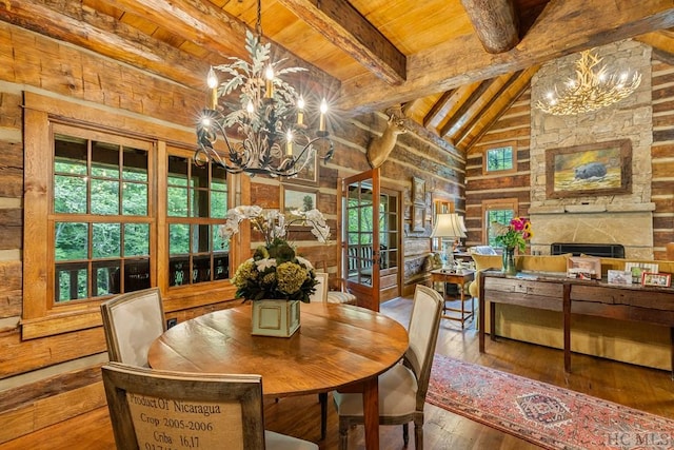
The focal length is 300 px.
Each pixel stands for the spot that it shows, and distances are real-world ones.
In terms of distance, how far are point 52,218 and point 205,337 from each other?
1.55 m

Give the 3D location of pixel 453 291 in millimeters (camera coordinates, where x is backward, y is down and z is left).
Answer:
(-5754, 1253, -2199)

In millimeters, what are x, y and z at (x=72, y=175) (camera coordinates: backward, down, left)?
(-2234, -363, 1943)

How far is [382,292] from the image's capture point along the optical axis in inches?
206

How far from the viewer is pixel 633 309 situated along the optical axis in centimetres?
254

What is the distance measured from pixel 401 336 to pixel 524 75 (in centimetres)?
799

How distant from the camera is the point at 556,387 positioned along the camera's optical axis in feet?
8.17

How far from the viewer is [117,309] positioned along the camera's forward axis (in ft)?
5.26

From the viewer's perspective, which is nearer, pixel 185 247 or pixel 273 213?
pixel 273 213

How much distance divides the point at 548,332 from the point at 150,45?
4.66 m

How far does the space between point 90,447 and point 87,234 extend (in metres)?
1.41

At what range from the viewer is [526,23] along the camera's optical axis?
2.52 meters

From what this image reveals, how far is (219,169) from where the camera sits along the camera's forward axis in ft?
10.2

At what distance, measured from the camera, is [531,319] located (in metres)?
3.40

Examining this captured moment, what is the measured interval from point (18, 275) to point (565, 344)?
168 inches

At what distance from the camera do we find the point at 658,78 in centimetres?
609

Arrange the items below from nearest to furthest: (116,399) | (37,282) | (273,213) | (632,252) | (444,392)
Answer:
(116,399) < (273,213) < (37,282) < (444,392) < (632,252)

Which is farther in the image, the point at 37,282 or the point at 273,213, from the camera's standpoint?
the point at 37,282

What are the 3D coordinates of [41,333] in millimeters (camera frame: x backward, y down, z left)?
(-2010, 716, 1949)

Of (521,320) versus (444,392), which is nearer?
(444,392)

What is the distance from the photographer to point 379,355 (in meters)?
1.32

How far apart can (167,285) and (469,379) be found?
273 centimetres

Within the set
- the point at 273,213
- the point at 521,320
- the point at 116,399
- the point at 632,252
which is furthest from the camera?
the point at 632,252
